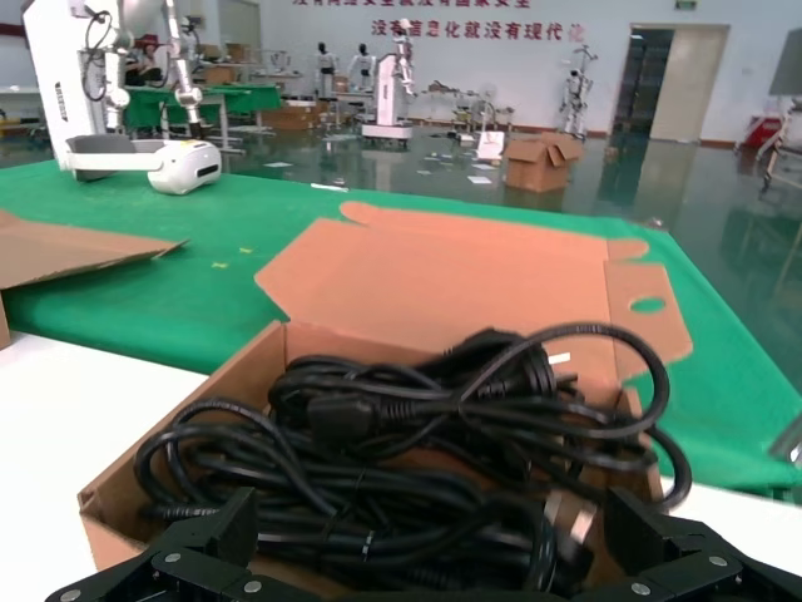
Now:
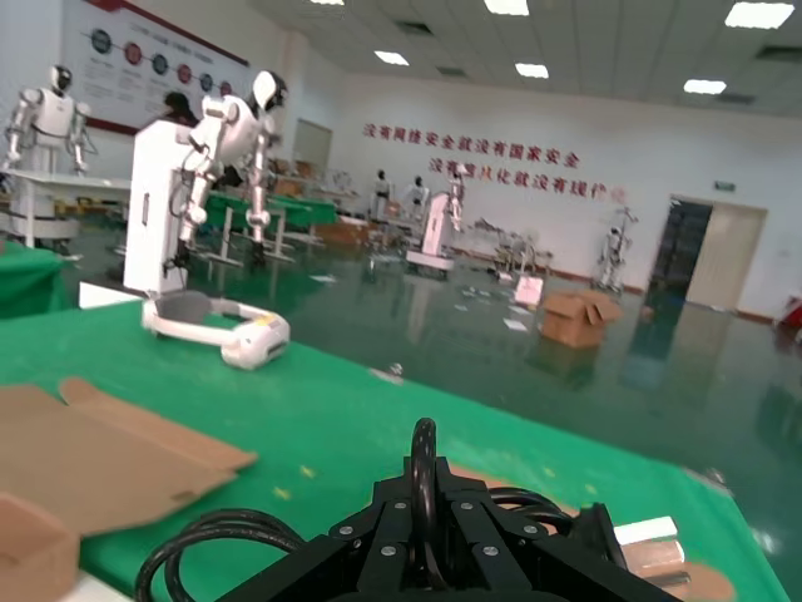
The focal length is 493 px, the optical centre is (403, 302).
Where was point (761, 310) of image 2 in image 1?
[724, 135]
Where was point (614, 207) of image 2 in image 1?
[572, 47]
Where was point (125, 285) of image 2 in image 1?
hidden
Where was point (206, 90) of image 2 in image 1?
out of view
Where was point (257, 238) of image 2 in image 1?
[193, 120]
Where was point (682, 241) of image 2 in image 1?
[644, 76]
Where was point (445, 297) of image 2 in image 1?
[408, 167]
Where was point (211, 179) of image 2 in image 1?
[123, 54]
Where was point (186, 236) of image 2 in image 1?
[113, 123]
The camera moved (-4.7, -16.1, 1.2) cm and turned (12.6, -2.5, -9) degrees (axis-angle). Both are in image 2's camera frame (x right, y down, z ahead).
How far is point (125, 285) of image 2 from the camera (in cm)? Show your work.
Match in image 1: hidden, so can't triangulate
Depth by eye ≈ 254.4 cm
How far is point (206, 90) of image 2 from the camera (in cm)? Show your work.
Match in image 1: out of view, so can't triangulate
Depth by eye ≈ 680.3 cm
